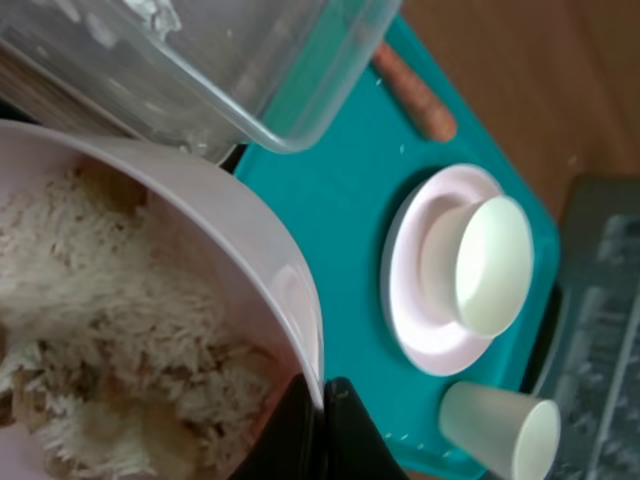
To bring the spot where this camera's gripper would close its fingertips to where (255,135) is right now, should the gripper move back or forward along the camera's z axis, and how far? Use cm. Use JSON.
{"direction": "forward", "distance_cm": 7.1}

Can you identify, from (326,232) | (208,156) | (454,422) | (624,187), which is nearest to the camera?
(208,156)

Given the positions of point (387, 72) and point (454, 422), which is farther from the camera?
point (454, 422)

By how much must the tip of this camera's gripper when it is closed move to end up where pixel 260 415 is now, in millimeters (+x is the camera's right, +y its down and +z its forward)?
(-16, 15, 25)

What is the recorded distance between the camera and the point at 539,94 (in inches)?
19.29

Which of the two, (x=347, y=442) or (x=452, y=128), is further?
(x=452, y=128)

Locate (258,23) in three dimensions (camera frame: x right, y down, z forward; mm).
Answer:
(-39, -135, 269)

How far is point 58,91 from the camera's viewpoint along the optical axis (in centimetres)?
20.9

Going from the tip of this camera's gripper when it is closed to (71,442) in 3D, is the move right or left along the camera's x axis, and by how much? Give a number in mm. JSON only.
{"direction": "left", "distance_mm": 74}

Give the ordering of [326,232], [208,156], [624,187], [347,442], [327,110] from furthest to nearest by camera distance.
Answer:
1. [624,187]
2. [326,232]
3. [208,156]
4. [327,110]
5. [347,442]

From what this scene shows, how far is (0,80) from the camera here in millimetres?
196

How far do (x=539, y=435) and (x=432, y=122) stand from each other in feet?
0.92

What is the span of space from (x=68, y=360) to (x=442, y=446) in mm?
391

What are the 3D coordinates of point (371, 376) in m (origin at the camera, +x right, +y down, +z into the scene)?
(0.042, 0.113, 0.358)

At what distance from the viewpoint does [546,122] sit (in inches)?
19.83

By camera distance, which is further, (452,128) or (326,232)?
(452,128)

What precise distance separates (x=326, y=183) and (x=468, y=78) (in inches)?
7.88

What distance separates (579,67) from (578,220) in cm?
19.4

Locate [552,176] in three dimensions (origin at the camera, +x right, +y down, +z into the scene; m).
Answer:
(0.283, -0.077, 0.524)

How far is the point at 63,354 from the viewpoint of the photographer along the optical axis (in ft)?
0.43

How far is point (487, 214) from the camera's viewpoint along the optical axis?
37.0cm

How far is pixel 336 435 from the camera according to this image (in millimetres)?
66

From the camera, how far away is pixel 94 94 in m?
0.22

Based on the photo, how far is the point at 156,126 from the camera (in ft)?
0.78

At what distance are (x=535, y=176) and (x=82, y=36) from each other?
467 mm

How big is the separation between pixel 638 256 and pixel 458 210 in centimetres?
26.8

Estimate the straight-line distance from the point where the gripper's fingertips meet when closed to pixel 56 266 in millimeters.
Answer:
87
